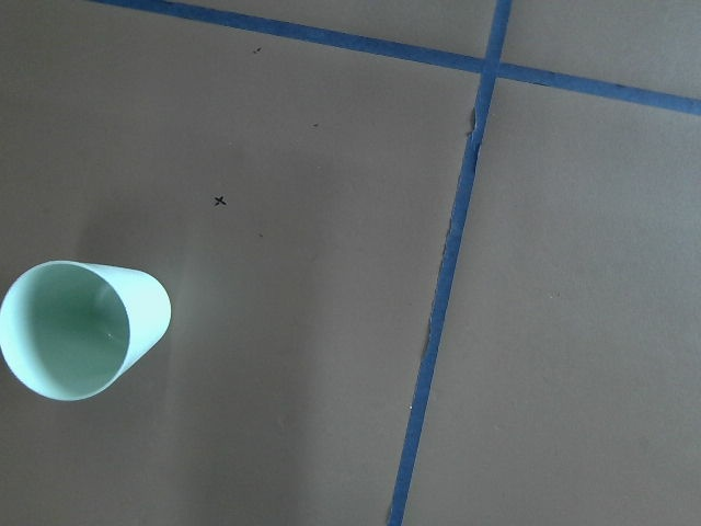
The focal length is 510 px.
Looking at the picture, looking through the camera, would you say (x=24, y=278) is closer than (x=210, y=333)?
Yes

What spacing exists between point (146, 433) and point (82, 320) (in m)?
0.092

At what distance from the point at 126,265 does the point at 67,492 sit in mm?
172

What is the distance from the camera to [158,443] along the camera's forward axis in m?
0.363

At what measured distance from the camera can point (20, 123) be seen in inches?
13.94

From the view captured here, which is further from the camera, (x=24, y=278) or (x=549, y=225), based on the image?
(x=549, y=225)

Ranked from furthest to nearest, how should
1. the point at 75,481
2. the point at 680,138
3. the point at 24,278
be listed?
the point at 75,481
the point at 680,138
the point at 24,278

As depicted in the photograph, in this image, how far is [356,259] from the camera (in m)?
0.353

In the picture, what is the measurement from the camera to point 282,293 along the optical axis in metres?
0.355

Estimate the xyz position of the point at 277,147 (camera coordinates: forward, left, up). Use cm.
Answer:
(35.0, 5.1, 7.9)

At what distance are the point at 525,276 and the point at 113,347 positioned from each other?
11.33 inches

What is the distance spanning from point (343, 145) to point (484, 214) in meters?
0.108

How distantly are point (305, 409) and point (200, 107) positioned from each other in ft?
0.731

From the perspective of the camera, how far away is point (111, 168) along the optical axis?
1.161 feet

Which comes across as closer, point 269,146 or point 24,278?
point 24,278

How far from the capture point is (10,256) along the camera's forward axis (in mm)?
359

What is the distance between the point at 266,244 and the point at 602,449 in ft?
0.905

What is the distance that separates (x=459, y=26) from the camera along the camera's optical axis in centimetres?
34.3

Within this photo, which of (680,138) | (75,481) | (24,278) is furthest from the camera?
(75,481)

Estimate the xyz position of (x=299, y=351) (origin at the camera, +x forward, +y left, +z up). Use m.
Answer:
(0.357, 0.037, -0.063)

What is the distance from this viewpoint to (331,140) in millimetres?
349

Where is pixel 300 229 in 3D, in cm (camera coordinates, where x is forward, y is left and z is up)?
(35.3, 3.6, 2.2)

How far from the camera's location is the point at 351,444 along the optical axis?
0.359m
